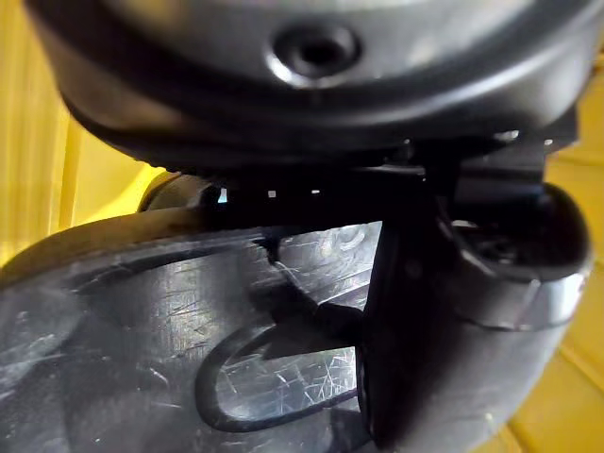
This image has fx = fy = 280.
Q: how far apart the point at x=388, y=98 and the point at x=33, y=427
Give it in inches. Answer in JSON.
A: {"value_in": 4.4}
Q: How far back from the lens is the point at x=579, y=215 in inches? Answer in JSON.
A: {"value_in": 2.1}
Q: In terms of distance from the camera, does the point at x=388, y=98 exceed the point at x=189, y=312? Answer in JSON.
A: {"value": false}
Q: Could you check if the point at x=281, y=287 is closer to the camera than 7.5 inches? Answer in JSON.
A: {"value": true}
